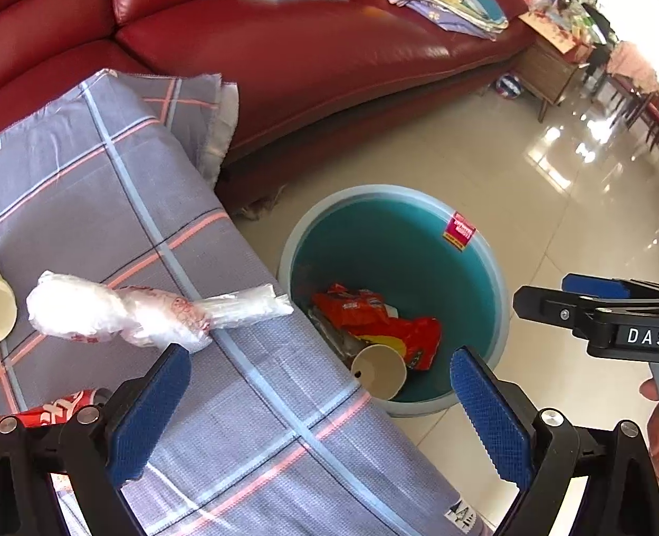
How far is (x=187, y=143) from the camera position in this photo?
1.287 ft

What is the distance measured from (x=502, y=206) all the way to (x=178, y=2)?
3.990ft

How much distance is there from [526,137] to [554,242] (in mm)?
650

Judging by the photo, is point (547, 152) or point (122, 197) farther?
point (547, 152)

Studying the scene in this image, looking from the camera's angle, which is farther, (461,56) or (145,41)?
(461,56)

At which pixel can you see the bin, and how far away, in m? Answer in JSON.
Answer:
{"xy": [481, 281], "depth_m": 0.337}

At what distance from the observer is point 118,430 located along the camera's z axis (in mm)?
60

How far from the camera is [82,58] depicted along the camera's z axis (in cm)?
45.8

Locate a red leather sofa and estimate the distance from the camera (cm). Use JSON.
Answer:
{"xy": [275, 38], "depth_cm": 51.6}

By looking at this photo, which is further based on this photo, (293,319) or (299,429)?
(293,319)

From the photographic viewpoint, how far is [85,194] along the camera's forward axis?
8.66 inches

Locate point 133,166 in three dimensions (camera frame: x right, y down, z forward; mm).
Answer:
(-173, -89, 240)

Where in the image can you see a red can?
(48,416)

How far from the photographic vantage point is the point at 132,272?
0.653 feet

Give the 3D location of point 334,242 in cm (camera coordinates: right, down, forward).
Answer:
(0.6, -3.0, 38.1)

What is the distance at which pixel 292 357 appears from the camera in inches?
7.61

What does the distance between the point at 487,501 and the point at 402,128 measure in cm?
119.9

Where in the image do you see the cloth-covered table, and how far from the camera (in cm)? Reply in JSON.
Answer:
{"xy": [106, 191], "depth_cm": 22.4}

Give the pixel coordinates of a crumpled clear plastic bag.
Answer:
(127, 313)

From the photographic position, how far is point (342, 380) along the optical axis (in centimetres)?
19.2

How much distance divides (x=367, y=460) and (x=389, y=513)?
0.040 meters

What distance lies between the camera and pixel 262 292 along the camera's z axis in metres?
0.182
